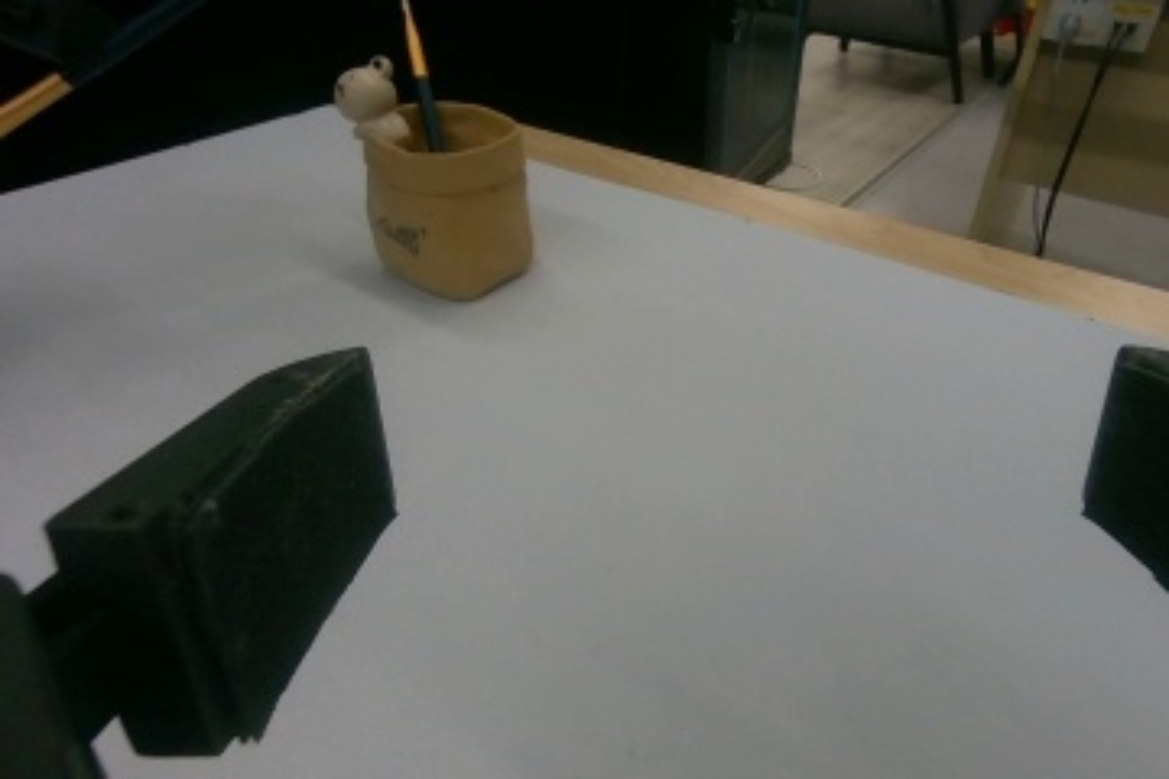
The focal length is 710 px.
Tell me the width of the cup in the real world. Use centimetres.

7.8 cm

